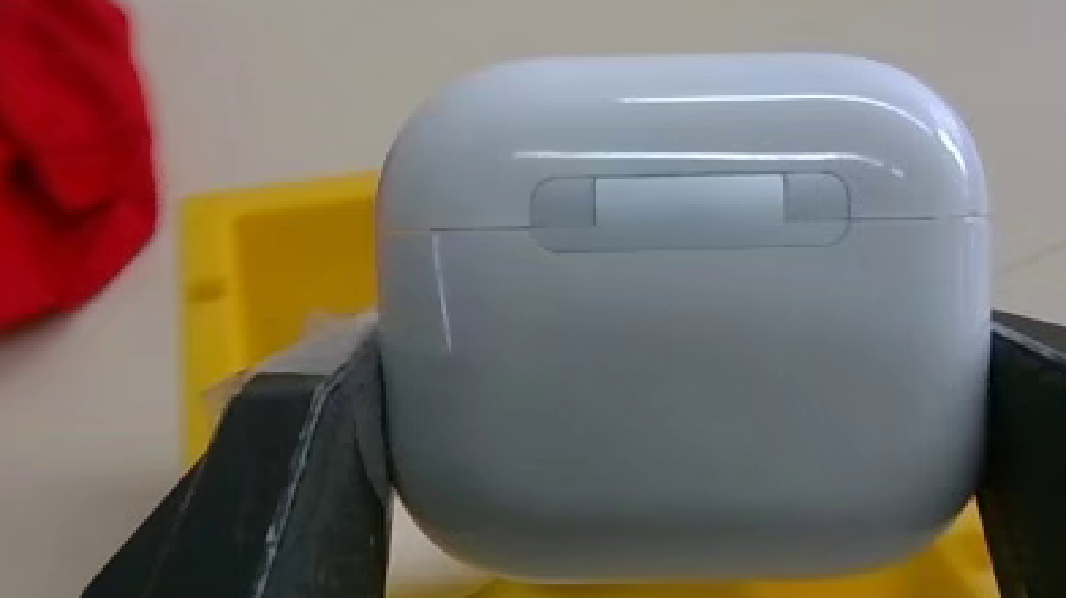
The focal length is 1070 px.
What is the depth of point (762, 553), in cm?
8.8
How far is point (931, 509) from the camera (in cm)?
8.7
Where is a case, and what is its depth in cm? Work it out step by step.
Location: (683, 284)
Opposite edges: (380, 325), (989, 308)
Size in the image = √((989 - 380)² + (325 - 308)²) = 609 px
Real size ≈ 5.0 cm
Depth = focal length × real size / size in the image = 1070 × 5.0 / 609 = 8.8 cm
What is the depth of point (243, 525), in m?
0.07
